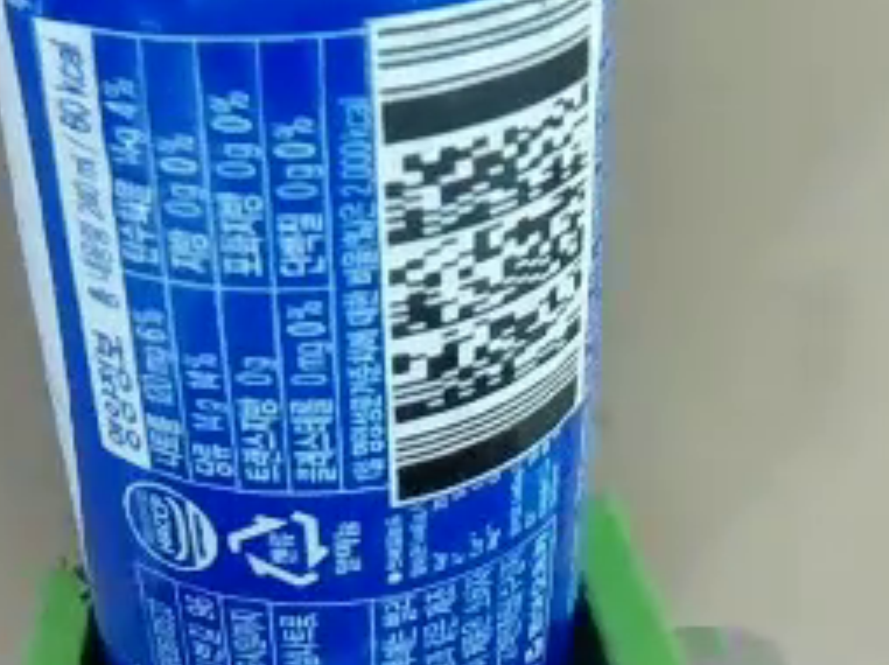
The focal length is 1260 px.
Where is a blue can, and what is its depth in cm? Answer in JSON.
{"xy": [313, 355], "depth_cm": 9.4}
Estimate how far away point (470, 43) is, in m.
0.09
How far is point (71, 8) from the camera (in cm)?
8.7
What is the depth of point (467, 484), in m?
0.10
